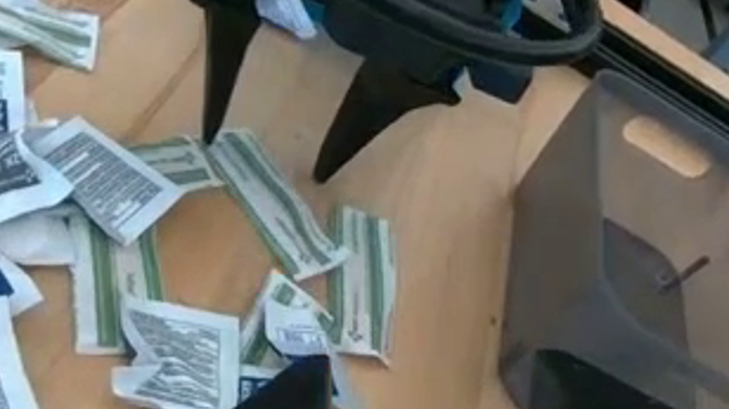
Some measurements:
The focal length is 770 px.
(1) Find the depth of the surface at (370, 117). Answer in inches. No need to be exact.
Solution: 14 inches.
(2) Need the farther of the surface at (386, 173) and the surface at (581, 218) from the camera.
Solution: The surface at (386, 173).
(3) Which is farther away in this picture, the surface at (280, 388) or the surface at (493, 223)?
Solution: The surface at (493, 223).
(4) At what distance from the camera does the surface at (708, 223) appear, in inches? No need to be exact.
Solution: 18 inches.
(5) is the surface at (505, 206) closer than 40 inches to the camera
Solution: Yes.
